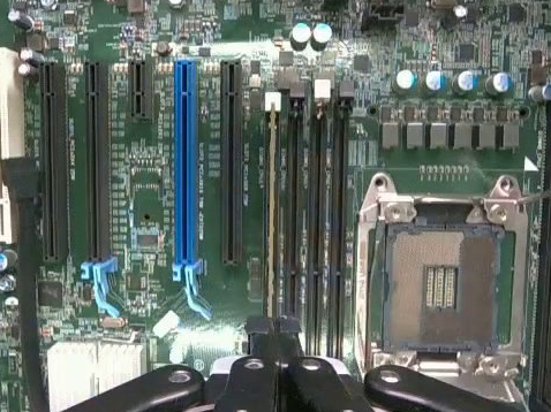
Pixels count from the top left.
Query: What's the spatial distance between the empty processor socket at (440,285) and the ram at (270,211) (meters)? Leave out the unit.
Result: 0.085
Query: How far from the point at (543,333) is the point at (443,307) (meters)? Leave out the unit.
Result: 0.045
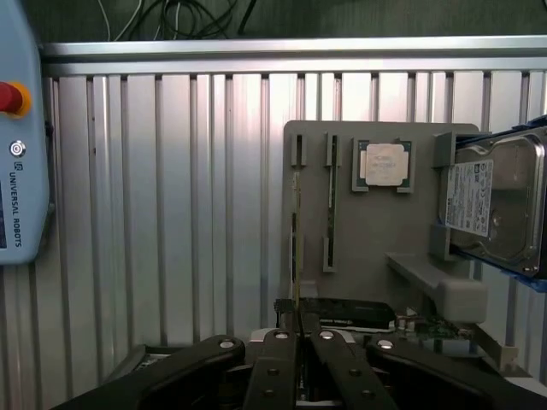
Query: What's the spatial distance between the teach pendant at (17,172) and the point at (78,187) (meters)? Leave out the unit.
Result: 0.059
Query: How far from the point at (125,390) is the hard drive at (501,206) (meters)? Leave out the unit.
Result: 0.273
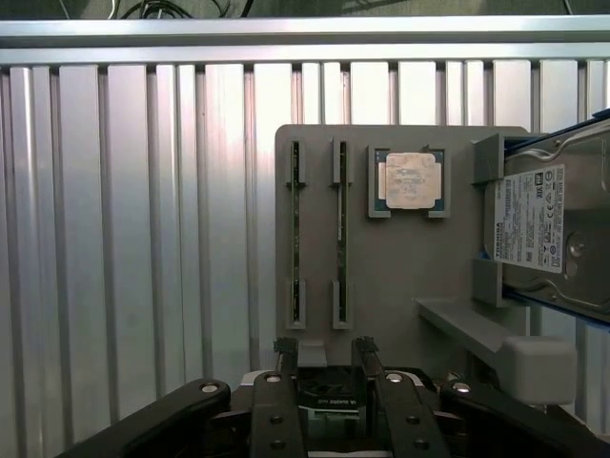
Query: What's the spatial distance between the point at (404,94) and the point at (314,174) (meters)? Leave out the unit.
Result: 0.101
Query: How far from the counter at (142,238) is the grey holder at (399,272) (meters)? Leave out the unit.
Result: 0.213
